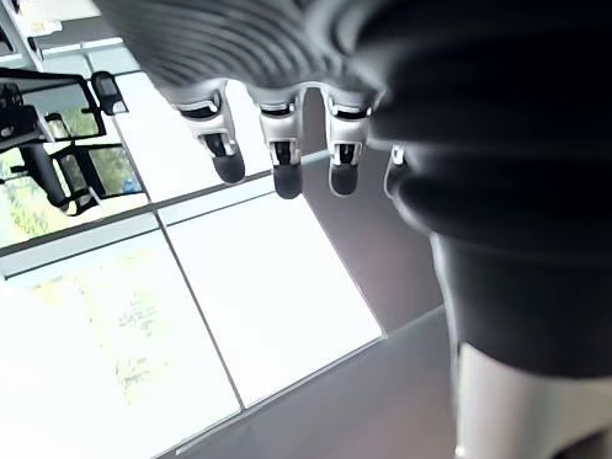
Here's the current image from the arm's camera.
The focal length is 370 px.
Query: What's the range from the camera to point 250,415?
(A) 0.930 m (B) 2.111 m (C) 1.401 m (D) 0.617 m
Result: (B)
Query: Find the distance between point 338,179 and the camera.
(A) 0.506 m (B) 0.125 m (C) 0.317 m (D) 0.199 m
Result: (D)
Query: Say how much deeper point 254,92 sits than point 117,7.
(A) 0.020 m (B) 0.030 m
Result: (B)
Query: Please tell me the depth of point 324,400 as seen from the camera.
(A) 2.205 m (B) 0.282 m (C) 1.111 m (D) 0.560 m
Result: (A)
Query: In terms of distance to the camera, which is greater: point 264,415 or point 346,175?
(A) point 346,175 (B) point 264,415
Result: (B)
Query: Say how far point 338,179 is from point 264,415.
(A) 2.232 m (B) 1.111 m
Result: (A)
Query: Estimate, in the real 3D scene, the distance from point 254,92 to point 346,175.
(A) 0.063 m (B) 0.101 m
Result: (B)
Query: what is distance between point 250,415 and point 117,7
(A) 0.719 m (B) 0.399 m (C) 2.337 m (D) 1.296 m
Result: (C)
